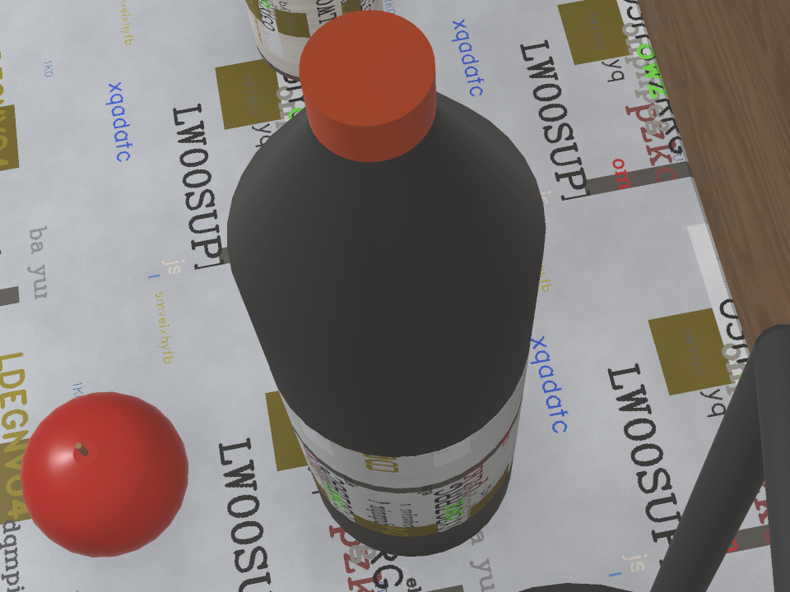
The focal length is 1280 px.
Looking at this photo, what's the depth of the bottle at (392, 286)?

About 31.6 centimeters.

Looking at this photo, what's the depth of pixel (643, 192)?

About 61.2 centimeters.

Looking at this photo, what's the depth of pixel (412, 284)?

About 31.6 centimeters.

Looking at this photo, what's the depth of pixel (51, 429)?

About 51.6 centimeters.

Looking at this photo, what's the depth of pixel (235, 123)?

About 63.7 centimeters.

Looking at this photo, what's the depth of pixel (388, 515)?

About 48.0 centimeters.

